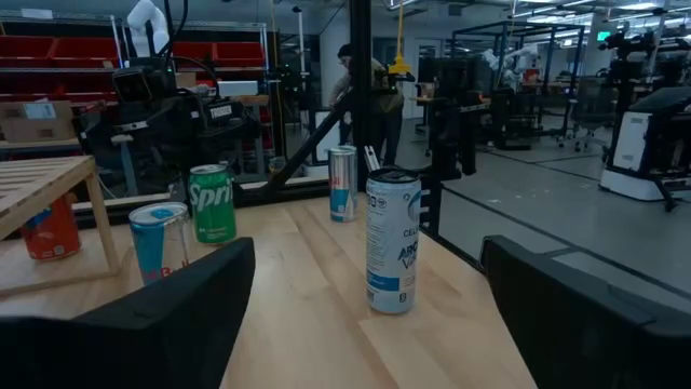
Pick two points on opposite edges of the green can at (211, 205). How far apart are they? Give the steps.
Actual size ≈ 12.4 cm
Endpoints: (208, 164), (215, 242)
Size in pixels = √((215 - 208)² + (242 - 164)²) = 78 px
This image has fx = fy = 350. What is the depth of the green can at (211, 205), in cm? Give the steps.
Depth = focal length × actual size / size in pixels = 350 × 12.4 / 78 = 55.6 cm
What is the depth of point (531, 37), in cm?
453.1
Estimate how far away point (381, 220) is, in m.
0.36
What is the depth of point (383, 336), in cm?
36.5
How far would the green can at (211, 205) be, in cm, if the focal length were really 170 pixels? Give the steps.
Depth = focal length × actual size / size in pixels = 170 × 12.4 / 78 = 27.0 cm
